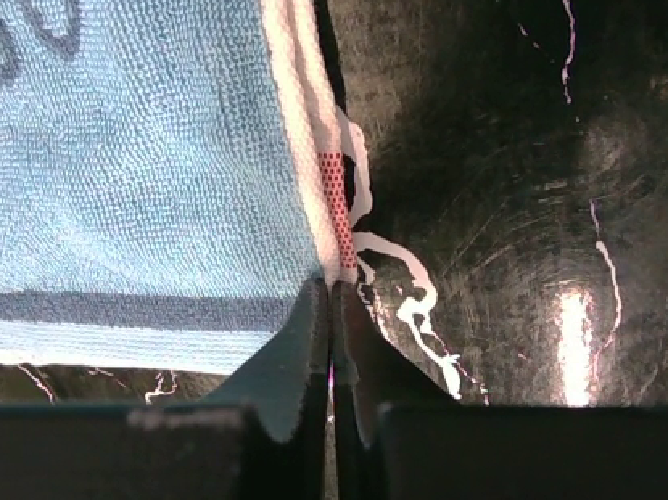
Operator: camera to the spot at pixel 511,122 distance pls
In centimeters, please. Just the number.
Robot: 12.1
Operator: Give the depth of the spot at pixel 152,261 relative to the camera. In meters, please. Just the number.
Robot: 0.158
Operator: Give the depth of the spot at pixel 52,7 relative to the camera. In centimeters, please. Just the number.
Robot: 12.1
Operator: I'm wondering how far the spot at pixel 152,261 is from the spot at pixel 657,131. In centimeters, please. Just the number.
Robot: 11.6
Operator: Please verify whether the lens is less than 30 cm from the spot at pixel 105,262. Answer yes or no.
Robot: Yes.
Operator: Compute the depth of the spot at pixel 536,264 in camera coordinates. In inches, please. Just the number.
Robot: 5.5
